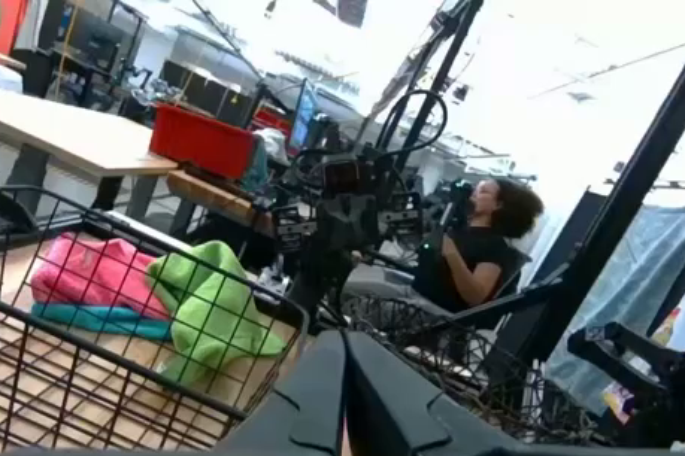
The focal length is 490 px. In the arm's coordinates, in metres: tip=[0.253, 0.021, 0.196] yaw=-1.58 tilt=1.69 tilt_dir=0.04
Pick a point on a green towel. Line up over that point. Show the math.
Green towel: at (218, 333)
Going straight down, the gripper lands: below the image
Error right in the image ≈ -0.041 m
Error up in the image ≈ 0.359 m
Image right, in the arm's axes = (cos(yaw), sin(yaw)) = (cos(-1.58), sin(-1.58)) = (-0.009, -1.000)
Image up, in the arm's axes = (-sin(yaw), cos(yaw)) = (1.000, -0.009)
Move = error right × image right + error up × image up = -0.041 × (-0.009, -1.000) + 0.359 × (1.000, -0.009) = (0.359, 0.038) m
Target = tip + move = (0.253, 0.021) + (0.359, 0.038) = (0.612, 0.059) m
Distance to move = √(0.359² + 0.038²) = 0.361 m
Lined up before moving (within 0.02 m)? 0.361 ≥ 0.02, so no
